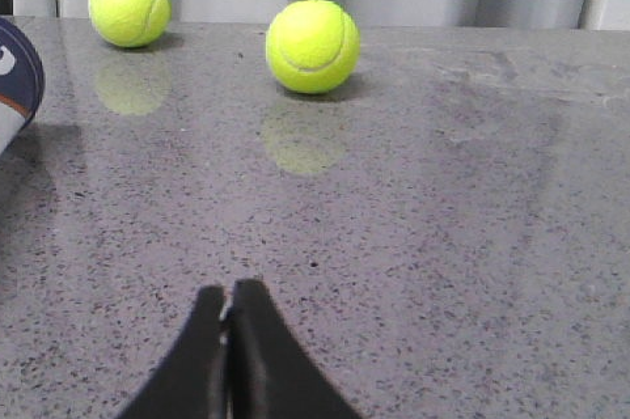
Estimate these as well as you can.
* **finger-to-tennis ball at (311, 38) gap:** 0.343 meters
